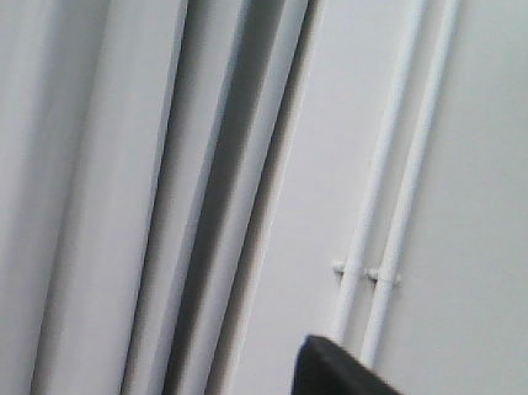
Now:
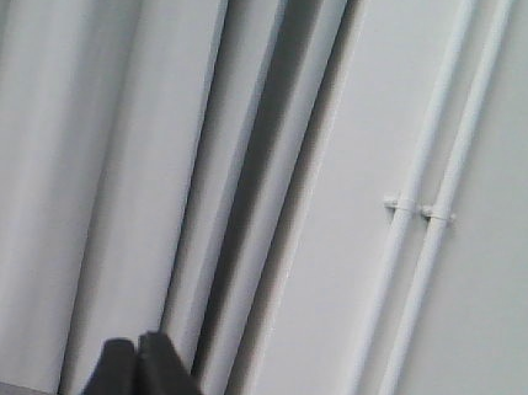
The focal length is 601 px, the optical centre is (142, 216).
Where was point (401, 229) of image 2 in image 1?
[349, 294]
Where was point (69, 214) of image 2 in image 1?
[25, 288]
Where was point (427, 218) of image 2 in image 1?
[374, 281]
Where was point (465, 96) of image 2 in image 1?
[404, 164]
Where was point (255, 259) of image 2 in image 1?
[211, 325]
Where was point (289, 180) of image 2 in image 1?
[242, 246]
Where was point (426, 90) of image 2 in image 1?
[367, 159]
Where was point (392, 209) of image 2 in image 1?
[340, 274]
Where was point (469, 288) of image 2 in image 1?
[417, 347]
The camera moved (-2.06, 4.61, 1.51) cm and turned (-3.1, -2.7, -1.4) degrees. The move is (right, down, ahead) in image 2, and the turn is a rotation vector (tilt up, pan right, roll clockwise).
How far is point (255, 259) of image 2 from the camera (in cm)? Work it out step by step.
In image 1: (211, 325)
Lens distortion: small
Without the rotation = (211, 325) rotated by (3.1, 2.7, 1.4) degrees = (237, 294)
Parallax in y = 294 - 259 = 35 px
Pixels from centre = 294 - 216 = 78 px
Depth = (focal length * move down - pixels from centre * move ahead) / parallax = (601 * 4.61 - 78 * 1.51) / 35 = (2770.61 - 117.78) / 35 = 2652.83 / 35 = 75.8 cm
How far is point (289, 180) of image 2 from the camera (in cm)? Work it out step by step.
In image 1: (242, 246)
Lens distortion: small
Without the rotation = (242, 246) rotated by (3.1, 2.7, 1.4) degrees = (271, 216)
Parallax in y = 216 - 180 = 36 px
Pixels from centre = 216 - 216 = 0 px
Depth = (focal length * move down - pixels from centre * move ahead) / parallax = (601 * 4.61 - 0 * 1.51) / 36 = (2770.61 - 0) / 36 = 2770.61 / 36 = 77.0 cm
